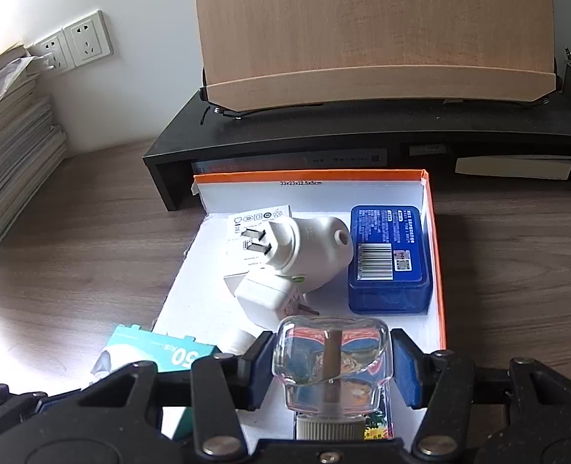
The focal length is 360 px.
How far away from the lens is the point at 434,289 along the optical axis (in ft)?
0.757

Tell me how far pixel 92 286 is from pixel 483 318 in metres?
0.378

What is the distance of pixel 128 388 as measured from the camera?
0.273 feet

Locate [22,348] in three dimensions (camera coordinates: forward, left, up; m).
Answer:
(0.313, 0.292, -0.120)

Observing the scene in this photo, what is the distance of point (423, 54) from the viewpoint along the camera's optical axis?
332 millimetres

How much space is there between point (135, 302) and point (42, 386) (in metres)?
0.132

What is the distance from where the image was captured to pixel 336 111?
1.196 feet

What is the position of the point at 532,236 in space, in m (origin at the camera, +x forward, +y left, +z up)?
(0.292, -0.230, -0.001)

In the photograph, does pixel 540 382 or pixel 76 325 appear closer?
pixel 540 382

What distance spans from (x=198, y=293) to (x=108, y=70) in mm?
456

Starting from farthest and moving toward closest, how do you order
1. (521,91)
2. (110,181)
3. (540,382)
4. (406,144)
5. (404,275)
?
(110,181), (406,144), (521,91), (404,275), (540,382)

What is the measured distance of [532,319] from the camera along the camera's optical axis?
233mm

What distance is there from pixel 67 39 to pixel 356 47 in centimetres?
49.9

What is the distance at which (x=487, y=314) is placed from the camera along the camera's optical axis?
0.814 ft

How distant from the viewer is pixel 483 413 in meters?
0.185

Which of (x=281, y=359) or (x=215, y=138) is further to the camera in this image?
(x=215, y=138)

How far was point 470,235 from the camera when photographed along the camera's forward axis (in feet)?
1.017

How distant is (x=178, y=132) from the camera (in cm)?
40.7

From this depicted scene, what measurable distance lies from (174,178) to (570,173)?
46.1 centimetres

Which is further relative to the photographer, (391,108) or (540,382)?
(391,108)

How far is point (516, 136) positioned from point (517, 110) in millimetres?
52

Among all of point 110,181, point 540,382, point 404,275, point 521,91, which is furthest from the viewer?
point 110,181

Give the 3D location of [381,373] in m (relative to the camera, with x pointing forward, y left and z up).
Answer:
(0.114, -0.031, -0.047)
